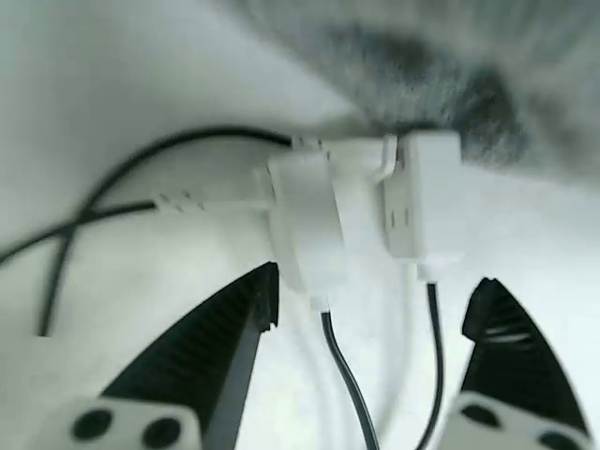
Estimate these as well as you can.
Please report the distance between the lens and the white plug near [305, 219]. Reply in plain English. The camera is separated from the white plug near [305, 219] by 16.3 cm.
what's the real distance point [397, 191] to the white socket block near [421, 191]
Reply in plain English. The distance of point [397, 191] from the white socket block near [421, 191] is about 1.2 cm.
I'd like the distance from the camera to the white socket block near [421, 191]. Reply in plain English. In camera coordinates, the white socket block near [421, 191] has a depth of 17.6 cm.
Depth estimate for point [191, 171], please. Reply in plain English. From the lens, point [191, 171] is about 16.8 cm away.
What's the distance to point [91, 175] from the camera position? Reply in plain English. From the lens, point [91, 175] is about 15.9 cm away.
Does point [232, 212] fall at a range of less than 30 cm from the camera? yes
